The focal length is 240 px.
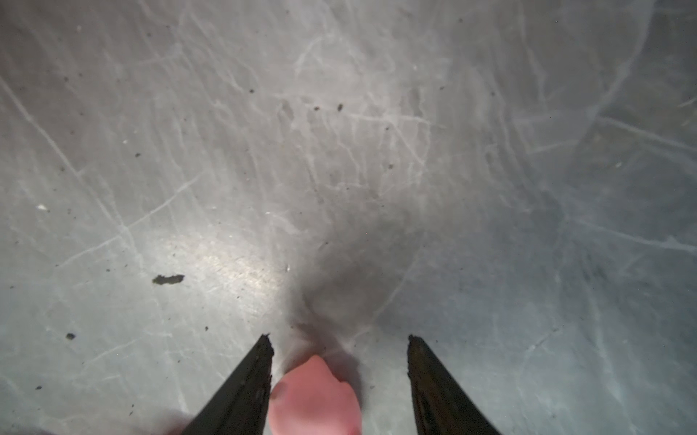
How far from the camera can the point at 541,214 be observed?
4.09 inches

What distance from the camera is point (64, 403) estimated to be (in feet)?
0.392

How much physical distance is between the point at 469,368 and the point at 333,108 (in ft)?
0.417

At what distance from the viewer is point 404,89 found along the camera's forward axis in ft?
0.316

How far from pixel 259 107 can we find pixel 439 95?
0.071m

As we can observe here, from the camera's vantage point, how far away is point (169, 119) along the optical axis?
9.8 centimetres

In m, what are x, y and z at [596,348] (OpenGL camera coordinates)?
(0.119, -0.060, -0.114)

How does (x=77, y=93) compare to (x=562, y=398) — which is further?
(x=562, y=398)

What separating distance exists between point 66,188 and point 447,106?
16.1 centimetres

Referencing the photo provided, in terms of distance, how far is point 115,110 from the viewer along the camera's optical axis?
0.098 metres

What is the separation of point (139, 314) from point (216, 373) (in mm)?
44

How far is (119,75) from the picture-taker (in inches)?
3.77

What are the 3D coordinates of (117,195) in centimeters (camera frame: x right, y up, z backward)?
(-9.4, 0.6, -10.3)

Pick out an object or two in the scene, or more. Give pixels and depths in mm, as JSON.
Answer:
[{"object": "small pig", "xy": [315, 399], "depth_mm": 101}]

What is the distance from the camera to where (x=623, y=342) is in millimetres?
113

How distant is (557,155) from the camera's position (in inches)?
3.94
